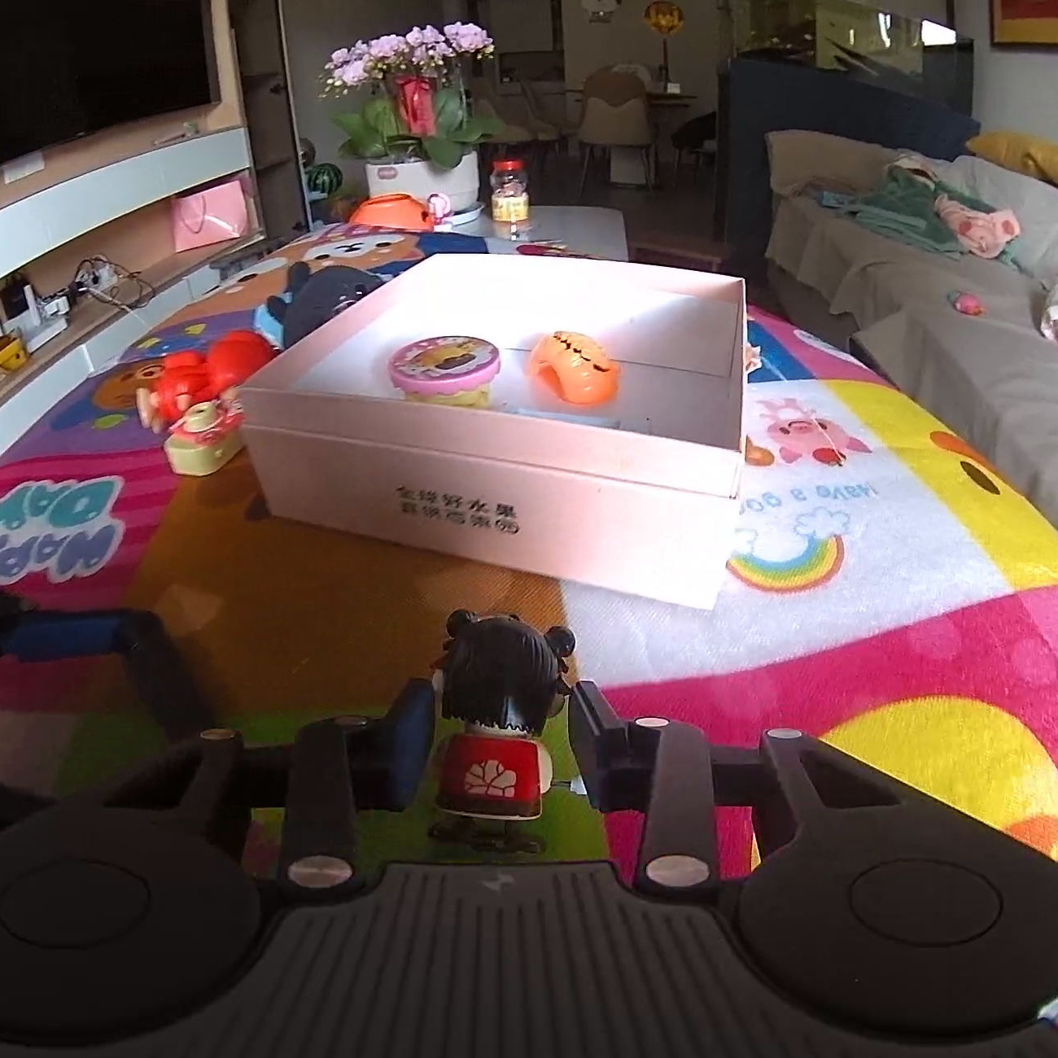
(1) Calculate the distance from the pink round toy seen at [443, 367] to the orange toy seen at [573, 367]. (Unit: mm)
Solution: Roughly 79mm.
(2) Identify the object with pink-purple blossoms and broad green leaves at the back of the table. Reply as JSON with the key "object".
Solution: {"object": "potted orchid"}
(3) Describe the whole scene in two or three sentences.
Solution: A black gripper holds or closes around a small black-haired figurine in a red outfit, above a table covered with a colourful cartoon-print cloth. An open pale pink box with a round pink-lidded container and an orange toy inside sits on the cloth, with other toys beside it. Behind are a potted orchid, a covered sofa on the right, a television on the left and a dining area at the back.
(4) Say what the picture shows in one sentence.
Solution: A gripper is positioned around a small toy figurine on a table with a bright cartoon cloth, in front of an open box of toys in a living room.
